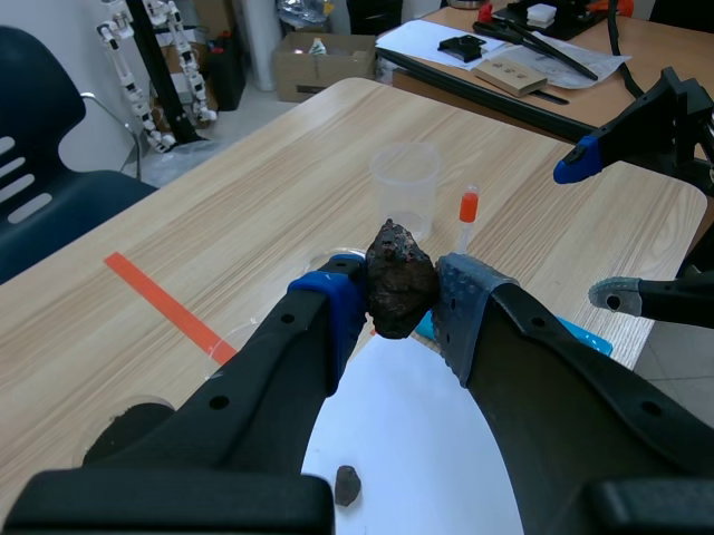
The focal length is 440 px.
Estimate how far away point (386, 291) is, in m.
0.139
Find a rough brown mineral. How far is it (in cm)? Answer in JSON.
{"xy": [403, 279], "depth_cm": 13.8}
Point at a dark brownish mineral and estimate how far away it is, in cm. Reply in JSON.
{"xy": [348, 485], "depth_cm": 32.1}
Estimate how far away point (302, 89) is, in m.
2.108
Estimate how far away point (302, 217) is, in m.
0.547
